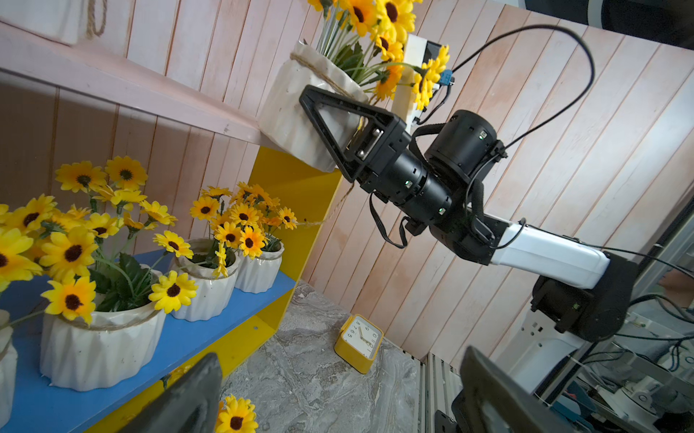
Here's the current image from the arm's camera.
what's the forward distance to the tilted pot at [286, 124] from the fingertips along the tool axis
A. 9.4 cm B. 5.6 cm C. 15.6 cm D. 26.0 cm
C

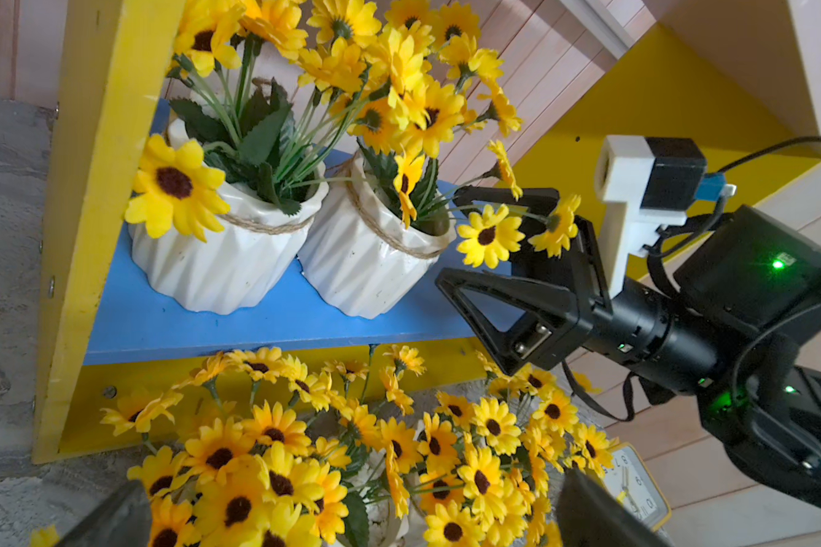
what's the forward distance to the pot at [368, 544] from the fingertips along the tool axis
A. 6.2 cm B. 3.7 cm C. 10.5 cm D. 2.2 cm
C

